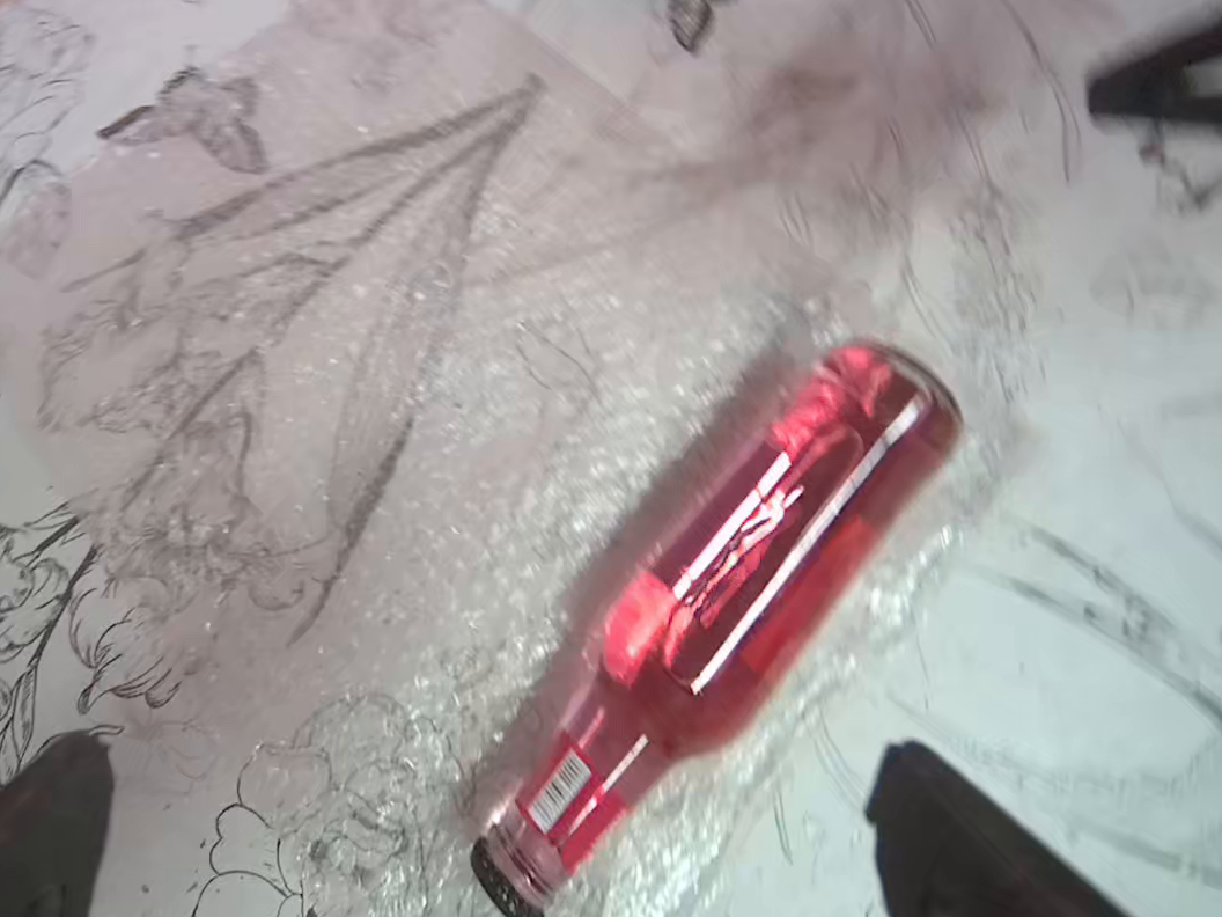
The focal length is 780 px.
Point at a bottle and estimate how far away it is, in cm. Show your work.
Location: (714, 620)
Opposite edges: (499, 906), (908, 359)
Size in pixels = sqrt((908 - 499)^2 + (906 - 359)^2) = 683 px
Real size: about 21.2 cm
Distance from the camera = focal length * real size / size in pixels = 780 * 21.2 / 683 = 24.2 cm
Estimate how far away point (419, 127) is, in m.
0.39
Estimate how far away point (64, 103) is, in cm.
41.6
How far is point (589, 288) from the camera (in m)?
0.35
